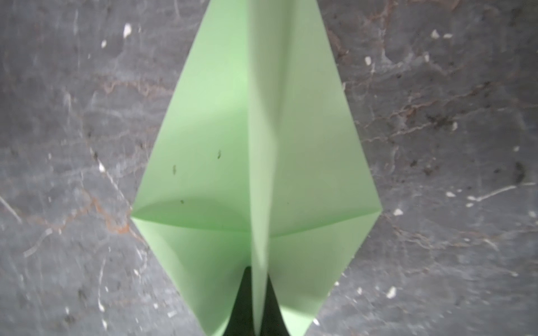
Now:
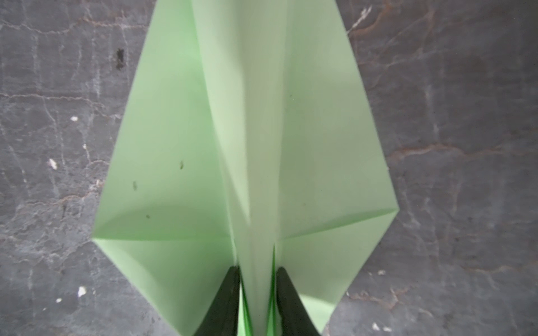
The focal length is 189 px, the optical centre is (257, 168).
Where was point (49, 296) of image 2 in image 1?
[93, 42]
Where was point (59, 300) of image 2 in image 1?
[103, 45]
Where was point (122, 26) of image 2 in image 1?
out of view
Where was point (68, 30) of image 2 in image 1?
out of view
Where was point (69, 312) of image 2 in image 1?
[113, 58]
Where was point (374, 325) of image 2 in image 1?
[434, 34]
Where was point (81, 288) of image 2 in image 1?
[127, 27]
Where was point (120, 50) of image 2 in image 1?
out of view
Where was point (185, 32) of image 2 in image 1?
out of view
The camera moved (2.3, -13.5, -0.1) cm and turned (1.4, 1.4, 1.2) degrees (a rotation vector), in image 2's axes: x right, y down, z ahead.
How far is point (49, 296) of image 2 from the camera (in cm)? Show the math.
In image 1: (93, 42)
Lens distortion: small, but non-square pixels can throw off triangulation
Depth ≈ 11.0 cm
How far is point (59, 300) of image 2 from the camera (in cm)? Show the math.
In image 1: (103, 45)
Lens distortion: small, but non-square pixels can throw off triangulation
Depth ≈ 11.0 cm
